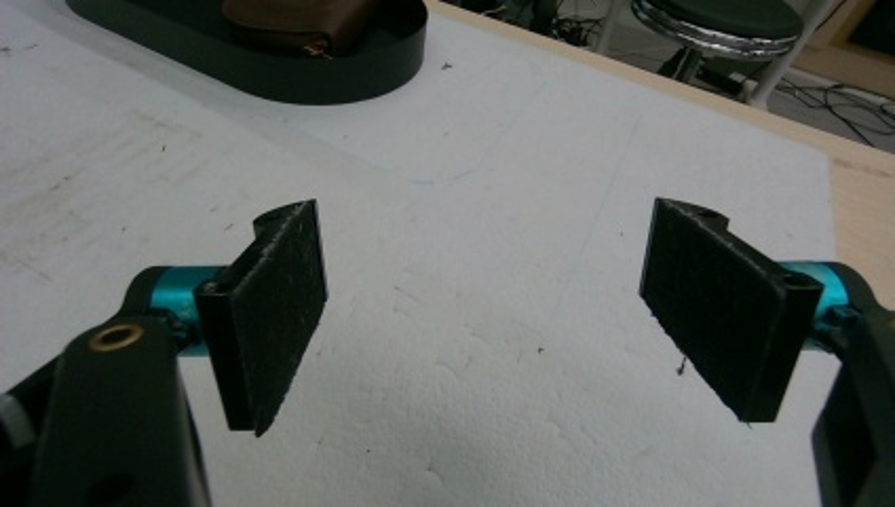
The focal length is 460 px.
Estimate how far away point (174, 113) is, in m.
0.263
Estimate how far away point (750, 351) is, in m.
0.078
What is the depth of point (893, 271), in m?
0.238
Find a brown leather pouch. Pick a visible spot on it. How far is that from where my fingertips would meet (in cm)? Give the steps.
Where the fingertips would meet: pixel (483, 279), depth ≈ 11.2 cm
Brown leather pouch: pixel (315, 26), depth ≈ 28.3 cm
Forward = object depth − fingertip depth = 28.3 − 11.2 = 17.1 cm
Right of the fingertips ≈ -9.0 cm
Down from the fingertips ≈ -14.7 cm
Distance = √(forward² + right² + down²) = √(17.1² + (-9.0)² + (-14.7)²) = 24.3 cm
